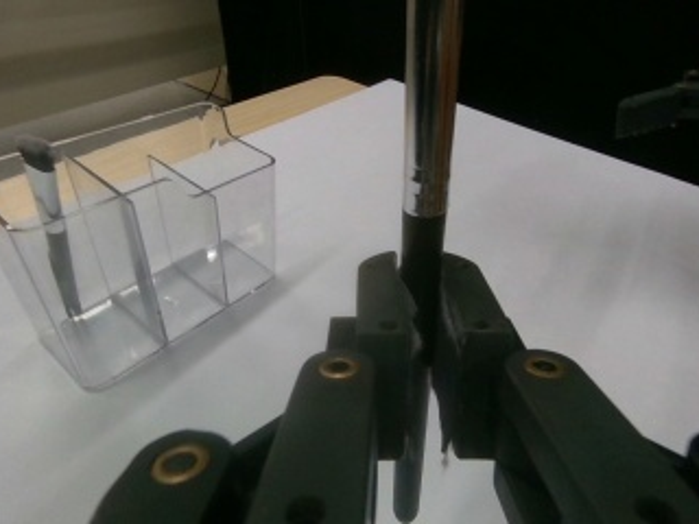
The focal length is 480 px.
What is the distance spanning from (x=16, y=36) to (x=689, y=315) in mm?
1565

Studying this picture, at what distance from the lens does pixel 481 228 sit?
379 millimetres

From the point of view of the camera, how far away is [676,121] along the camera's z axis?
29.8cm

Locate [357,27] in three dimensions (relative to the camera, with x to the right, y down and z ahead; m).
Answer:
(0.022, -0.632, 1.270)

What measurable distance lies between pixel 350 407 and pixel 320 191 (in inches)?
13.80

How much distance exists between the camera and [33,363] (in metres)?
0.251

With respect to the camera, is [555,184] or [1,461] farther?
[555,184]

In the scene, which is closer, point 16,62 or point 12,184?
point 12,184

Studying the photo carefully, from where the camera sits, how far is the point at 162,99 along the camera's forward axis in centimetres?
177.8

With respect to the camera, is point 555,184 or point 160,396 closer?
point 160,396

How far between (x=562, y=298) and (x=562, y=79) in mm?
779

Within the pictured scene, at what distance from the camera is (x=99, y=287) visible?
8.30 inches

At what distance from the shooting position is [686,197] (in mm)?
446

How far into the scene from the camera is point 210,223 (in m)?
0.244

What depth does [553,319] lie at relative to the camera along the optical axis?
30.6 cm

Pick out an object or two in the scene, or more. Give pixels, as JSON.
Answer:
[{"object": "silver metal ferrule", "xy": [427, 132]}]

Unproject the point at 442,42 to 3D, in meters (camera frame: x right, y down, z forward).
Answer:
(0.013, -0.031, 0.067)

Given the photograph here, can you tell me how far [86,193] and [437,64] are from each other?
0.686ft
